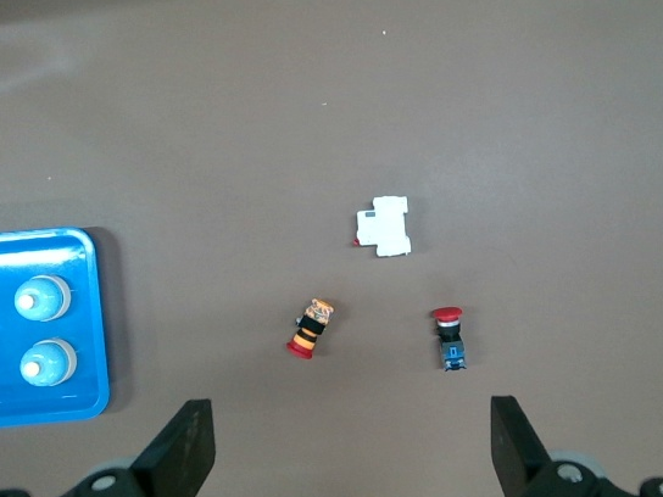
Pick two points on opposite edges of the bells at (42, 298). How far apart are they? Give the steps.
True span ≈ 6.1 cm
Edges: (42, 275), (42, 320)
Span in the image = 320 - 275 = 45 px
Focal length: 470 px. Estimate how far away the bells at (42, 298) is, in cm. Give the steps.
Depth = focal length × true span / span in the image = 470 × 6.1 / 45 = 63.7 cm
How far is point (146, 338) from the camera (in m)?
0.663
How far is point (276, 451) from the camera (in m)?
0.661
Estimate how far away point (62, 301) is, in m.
0.645
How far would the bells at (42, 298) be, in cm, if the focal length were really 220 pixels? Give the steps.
Depth = focal length × true span / span in the image = 220 × 6.1 / 45 = 29.8 cm
